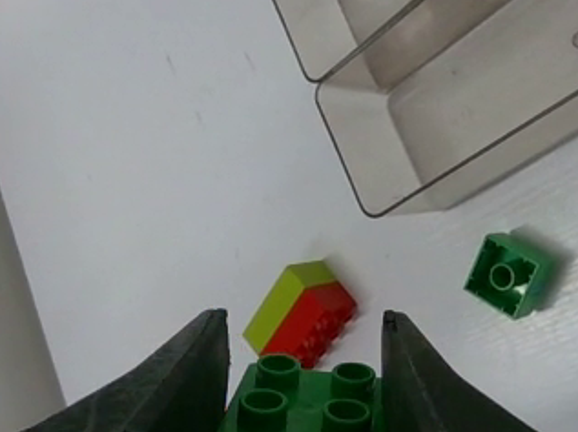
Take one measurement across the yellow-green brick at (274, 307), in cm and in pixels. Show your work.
Real size ~ 7.0 cm
Opposite edges: (245, 336), (323, 262)
Size in the image = sqrt((323 - 245)**2 + (336 - 262)**2) = 108 px
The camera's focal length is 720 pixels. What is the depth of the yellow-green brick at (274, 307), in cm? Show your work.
Depth = focal length * real size / size in the image = 720 * 7.0 / 108 = 46.7 cm
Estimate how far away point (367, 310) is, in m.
0.43
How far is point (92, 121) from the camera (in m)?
0.61
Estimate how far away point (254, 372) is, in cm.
14.8
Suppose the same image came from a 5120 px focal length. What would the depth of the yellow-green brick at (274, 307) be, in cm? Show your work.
Depth = focal length * real size / size in the image = 5120 * 7.0 / 108 = 331.9 cm
